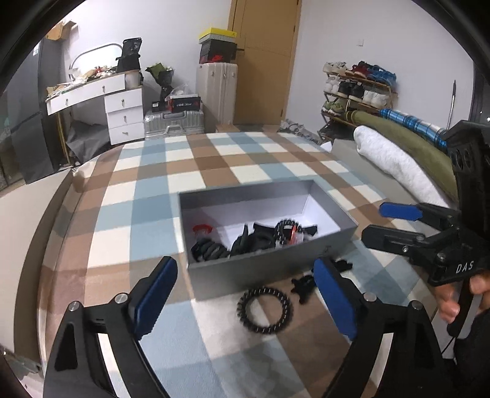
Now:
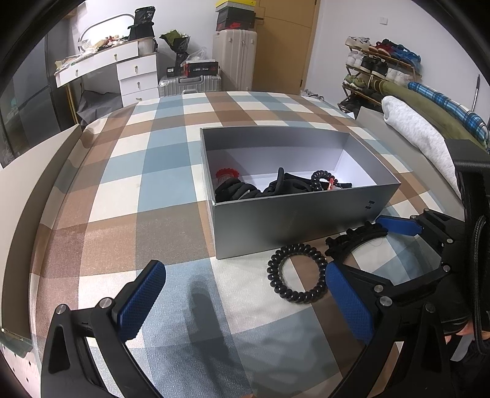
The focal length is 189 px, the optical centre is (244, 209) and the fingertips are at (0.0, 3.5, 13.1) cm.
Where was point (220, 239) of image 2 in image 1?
[197, 288]
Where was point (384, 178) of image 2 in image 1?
[344, 222]
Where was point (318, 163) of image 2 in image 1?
[285, 208]
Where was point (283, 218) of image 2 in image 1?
[248, 270]
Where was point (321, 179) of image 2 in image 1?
[285, 226]
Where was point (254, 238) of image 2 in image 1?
[225, 285]
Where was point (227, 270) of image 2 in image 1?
[204, 310]
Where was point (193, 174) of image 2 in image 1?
[175, 226]
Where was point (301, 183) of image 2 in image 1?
[265, 234]
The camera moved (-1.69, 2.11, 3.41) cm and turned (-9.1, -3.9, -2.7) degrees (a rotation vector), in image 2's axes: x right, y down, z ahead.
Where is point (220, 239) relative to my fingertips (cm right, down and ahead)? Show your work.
Same point in image 1: (197, 288)
Lens distortion: too large to triangulate
Depth: about 12.5 cm
Right of the camera = (x - centre x) * depth / focal length = (220 - 244) * 12.5 / 189 = -1.6 cm
Down from the camera = (y - centre y) * depth / focal length = (239 - 209) * 12.5 / 189 = 2.0 cm
Offset = (right, down, depth) - fingertips = (-1.6, 2.0, 12.5) - (0.0, 3.5, 13.1) = (-1.6, -1.5, -0.6) cm
Would the fingertips close on that exact spot? maybe
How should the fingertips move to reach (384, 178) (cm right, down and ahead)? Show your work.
Same point in image 1: (344, 222)
Lens distortion: too large to triangulate
Depth: about 15.9 cm
Right of the camera: about 14.9 cm
Down from the camera: about -3.2 cm
Offset = (right, down, depth) - fingertips = (14.9, -3.2, 15.9) - (0.0, 3.5, 13.1) = (14.9, -6.7, 2.8) cm
Would the fingertips close on that exact spot? no
